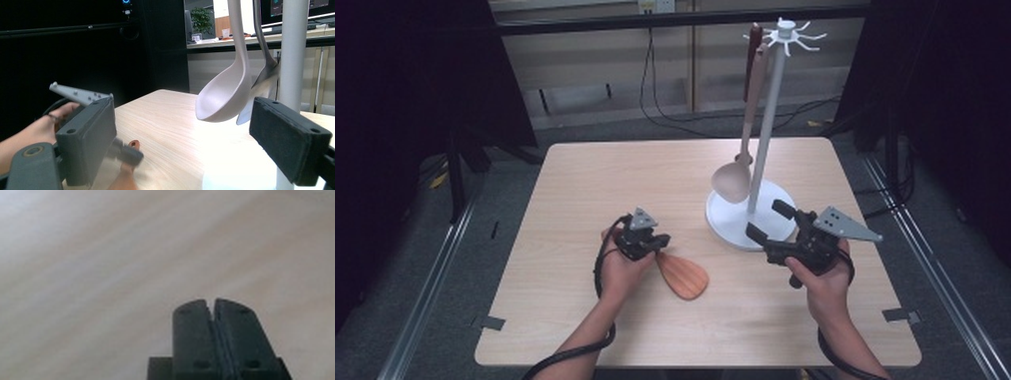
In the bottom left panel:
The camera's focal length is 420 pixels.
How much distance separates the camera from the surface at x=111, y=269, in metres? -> 0.155 m
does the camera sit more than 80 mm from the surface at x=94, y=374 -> Yes
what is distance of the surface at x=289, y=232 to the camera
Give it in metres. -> 0.169 m
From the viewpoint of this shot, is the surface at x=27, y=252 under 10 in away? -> Yes
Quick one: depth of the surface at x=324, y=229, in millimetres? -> 171 mm
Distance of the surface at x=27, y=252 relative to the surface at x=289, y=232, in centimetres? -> 10.4 cm
